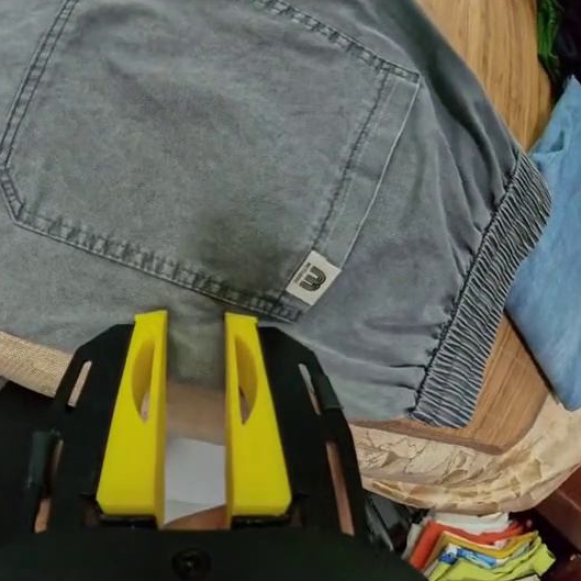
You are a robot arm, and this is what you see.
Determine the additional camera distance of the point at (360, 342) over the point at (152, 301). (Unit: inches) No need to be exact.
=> 1
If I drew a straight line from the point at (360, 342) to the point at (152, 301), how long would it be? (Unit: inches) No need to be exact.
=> 5
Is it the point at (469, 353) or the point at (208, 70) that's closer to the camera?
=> point at (208, 70)
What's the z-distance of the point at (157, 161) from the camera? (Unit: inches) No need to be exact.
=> 5
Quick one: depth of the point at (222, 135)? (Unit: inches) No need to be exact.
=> 6
